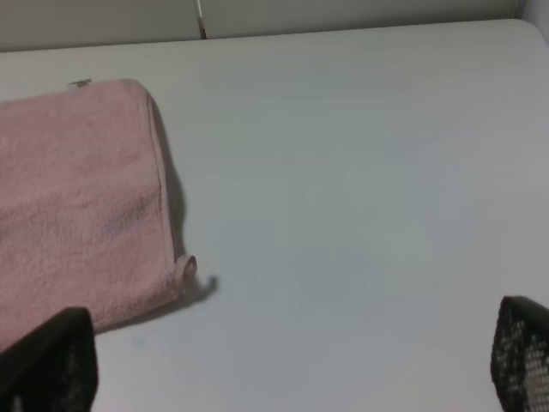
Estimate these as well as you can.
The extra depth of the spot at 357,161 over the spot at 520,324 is 40.4cm.
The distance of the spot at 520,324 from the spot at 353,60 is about 54.9cm.
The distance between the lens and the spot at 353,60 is 61.2cm.
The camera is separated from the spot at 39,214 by 46.0cm.
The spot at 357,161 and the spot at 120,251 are 23.3cm apart.
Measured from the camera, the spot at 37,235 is 45.0cm away.
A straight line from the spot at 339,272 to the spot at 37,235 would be 25.7cm long.
